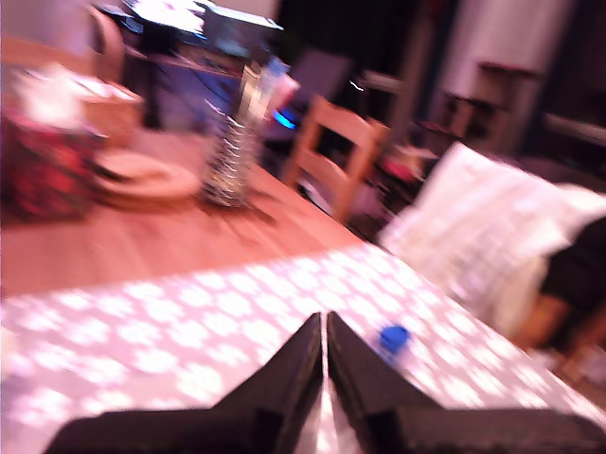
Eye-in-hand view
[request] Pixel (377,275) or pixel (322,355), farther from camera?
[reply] pixel (377,275)
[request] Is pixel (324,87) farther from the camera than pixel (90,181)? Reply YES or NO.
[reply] YES
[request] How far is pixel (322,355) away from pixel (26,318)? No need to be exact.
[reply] about 37 cm
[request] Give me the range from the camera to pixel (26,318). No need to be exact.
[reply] about 38 cm
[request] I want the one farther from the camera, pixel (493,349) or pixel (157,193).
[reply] pixel (157,193)
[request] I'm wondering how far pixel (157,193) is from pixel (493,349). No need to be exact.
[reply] about 51 cm
